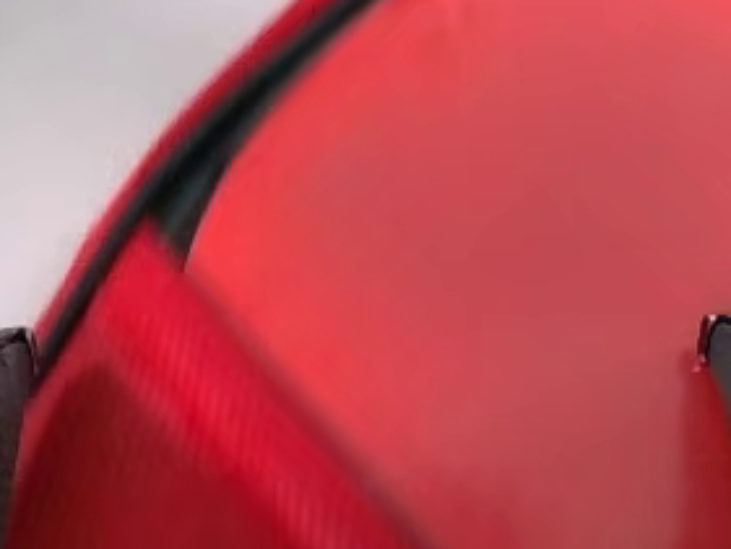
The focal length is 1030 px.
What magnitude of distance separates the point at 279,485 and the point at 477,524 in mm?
19

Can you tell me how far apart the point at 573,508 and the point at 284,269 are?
4.0 cm

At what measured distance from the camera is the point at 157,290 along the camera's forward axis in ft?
0.361

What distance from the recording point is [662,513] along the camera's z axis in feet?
0.330

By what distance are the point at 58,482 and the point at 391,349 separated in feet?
0.123

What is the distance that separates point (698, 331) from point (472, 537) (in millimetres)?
32

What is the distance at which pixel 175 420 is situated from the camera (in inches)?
4.12

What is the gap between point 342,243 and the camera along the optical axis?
120 millimetres

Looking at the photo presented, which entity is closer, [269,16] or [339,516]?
[339,516]

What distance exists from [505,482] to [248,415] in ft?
0.086

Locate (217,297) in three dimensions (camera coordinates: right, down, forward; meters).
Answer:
(-0.016, 0.003, 0.112)

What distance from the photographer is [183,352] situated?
0.107m

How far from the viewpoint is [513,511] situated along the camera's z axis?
0.101 metres

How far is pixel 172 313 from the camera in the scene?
0.109 meters

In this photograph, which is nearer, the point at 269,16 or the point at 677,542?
the point at 677,542

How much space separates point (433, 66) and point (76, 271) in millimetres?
49

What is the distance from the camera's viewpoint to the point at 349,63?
127 millimetres

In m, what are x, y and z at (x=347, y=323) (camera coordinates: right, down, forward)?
(-0.002, 0.005, 0.114)

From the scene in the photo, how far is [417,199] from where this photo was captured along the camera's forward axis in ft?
0.396

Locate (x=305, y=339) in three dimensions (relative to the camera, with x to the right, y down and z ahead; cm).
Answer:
(-0.7, 0.7, 11.1)
